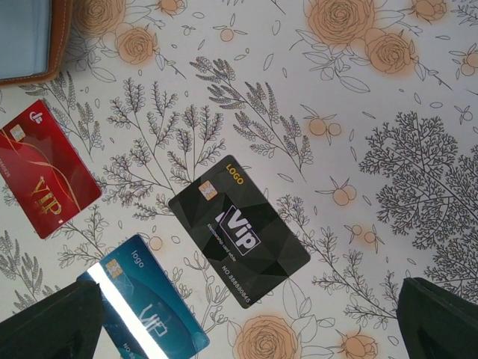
Answer: to be horizontally centred in the photo, the red card seen at (52, 185) moves right.
The card holder seen at (43, 59), compared to the black card seen at (255, 252), appears on the left side in the image.
Sliding the black card seen at (255, 252) over to the card holder seen at (43, 59) would move it in the image in this vertical direction: up.
Vertical direction of the black card seen at (255, 252) from the red card seen at (52, 185) in the frame: down
